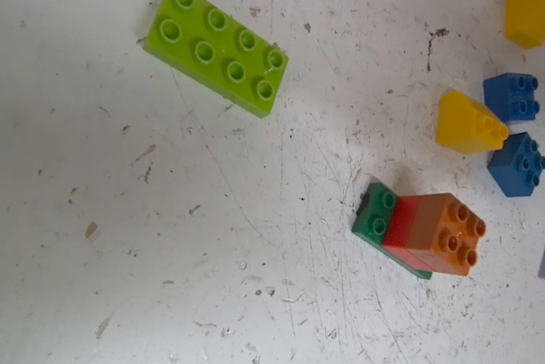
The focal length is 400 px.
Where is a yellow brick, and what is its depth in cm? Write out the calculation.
Pixel: (470, 132)
Edges: (440, 112), (503, 145)
Size in the image = sqrt((503 - 440)^2 + (145 - 112)^2) = 71 px
Actual size: about 4.5 cm
Distance = focal length * actual size / size in the image = 400 * 4.5 / 71 = 25.4 cm
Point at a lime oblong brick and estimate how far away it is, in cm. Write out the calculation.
Pixel: (199, 39)
Edges: (199, 82), (235, 20)
Size in the image = sqrt((235 - 199)^2 + (82 - 20)^2) = 72 px
Actual size: about 3.4 cm
Distance = focal length * actual size / size in the image = 400 * 3.4 / 72 = 18.9 cm
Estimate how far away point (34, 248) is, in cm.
15.9
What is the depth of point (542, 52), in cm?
33.3
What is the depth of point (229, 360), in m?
0.198
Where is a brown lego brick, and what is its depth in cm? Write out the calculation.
Pixel: (450, 229)
Edges: (413, 223), (477, 244)
Size in the image = sqrt((477 - 413)^2 + (244 - 223)^2) = 67 px
Actual size: about 3.5 cm
Distance = focal length * actual size / size in the image = 400 * 3.5 / 67 = 20.9 cm
